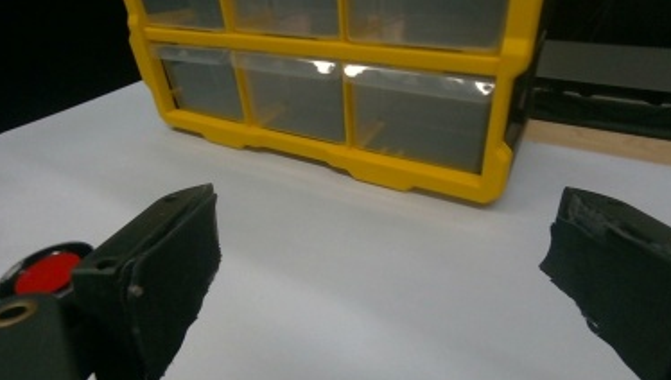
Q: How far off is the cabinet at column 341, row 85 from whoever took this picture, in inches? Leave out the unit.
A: 12.8
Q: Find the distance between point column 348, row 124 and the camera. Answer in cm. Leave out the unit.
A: 34.3
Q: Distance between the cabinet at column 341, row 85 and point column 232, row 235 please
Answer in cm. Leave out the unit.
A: 15.3
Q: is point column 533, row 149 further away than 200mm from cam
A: yes
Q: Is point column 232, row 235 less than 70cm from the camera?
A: yes
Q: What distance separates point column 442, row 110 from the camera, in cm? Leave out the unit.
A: 29.5
